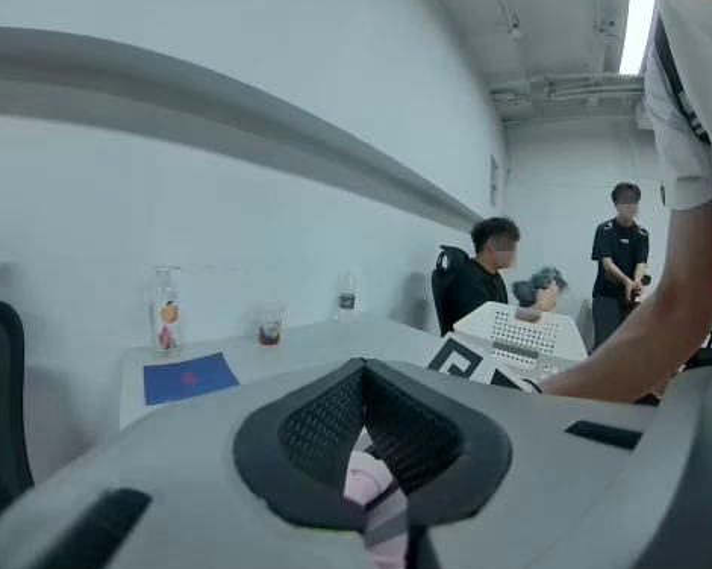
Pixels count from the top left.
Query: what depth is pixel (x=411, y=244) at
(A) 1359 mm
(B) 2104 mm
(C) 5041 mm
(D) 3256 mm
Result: (A)
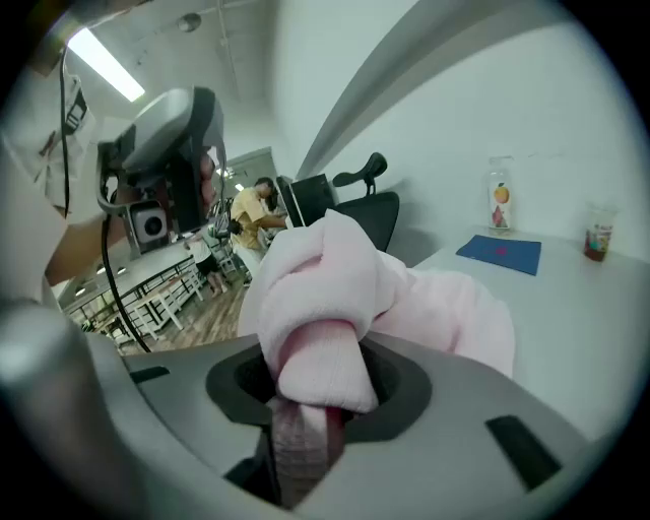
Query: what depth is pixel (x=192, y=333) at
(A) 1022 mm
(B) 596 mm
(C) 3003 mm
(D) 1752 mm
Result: (D)
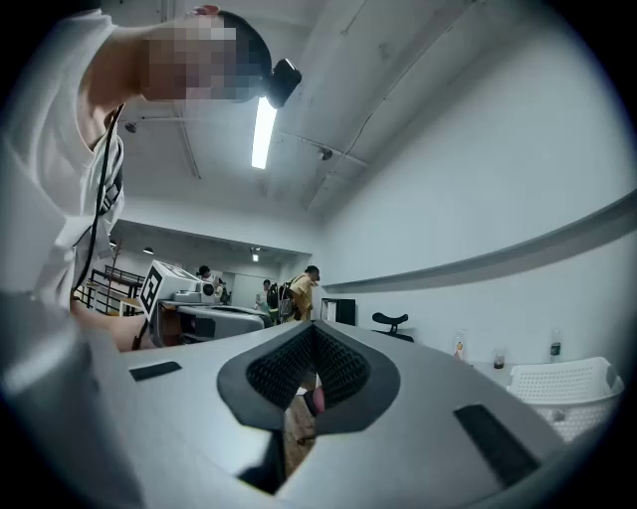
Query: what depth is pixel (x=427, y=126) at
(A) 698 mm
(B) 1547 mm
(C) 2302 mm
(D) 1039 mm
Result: (D)
